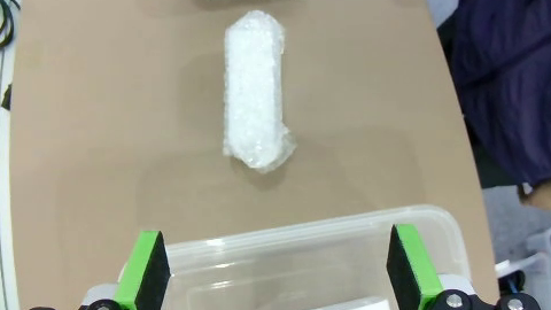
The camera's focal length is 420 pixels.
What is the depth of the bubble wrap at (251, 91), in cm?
43.5
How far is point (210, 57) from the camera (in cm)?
52.4
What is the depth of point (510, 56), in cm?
53.4
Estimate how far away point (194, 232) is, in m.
0.459
